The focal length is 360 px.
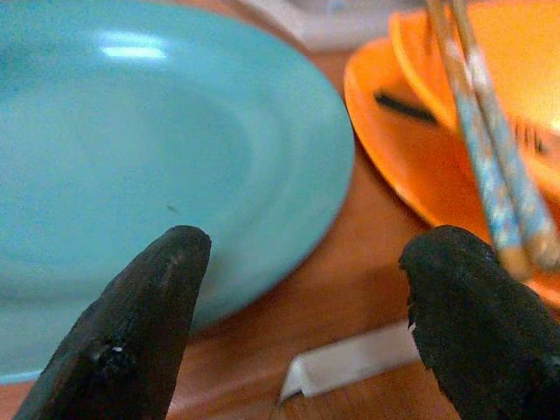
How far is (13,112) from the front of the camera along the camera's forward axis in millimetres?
172

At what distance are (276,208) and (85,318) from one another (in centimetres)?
9.2

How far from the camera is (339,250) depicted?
15.5 cm

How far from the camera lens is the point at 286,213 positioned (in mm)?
144

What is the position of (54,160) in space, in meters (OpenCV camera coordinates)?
(-0.103, -0.022, 0.161)

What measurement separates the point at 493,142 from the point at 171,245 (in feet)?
0.34

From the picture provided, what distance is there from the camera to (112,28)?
202 mm

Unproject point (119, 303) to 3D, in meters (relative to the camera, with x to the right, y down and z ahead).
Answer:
(-0.030, 0.018, 0.065)

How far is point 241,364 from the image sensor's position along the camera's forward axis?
0.12m

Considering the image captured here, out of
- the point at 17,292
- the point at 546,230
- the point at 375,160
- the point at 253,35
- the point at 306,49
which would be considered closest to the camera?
the point at 546,230

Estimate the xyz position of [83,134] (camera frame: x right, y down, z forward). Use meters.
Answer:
(-0.097, -0.037, 0.174)

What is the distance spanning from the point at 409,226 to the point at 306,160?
5.9 centimetres

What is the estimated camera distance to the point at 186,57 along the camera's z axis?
0.21 metres

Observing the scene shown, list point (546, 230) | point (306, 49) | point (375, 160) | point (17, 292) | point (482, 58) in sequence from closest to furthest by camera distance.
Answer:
point (546, 230) → point (17, 292) → point (482, 58) → point (375, 160) → point (306, 49)

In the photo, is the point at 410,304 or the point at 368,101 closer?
the point at 410,304

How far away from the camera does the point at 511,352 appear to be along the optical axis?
6.0 centimetres

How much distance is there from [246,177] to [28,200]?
3.61 inches

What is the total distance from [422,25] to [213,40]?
0.380 feet

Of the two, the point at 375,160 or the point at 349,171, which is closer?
the point at 349,171

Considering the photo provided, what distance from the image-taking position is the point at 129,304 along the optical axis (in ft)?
0.21

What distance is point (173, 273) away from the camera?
0.251 feet
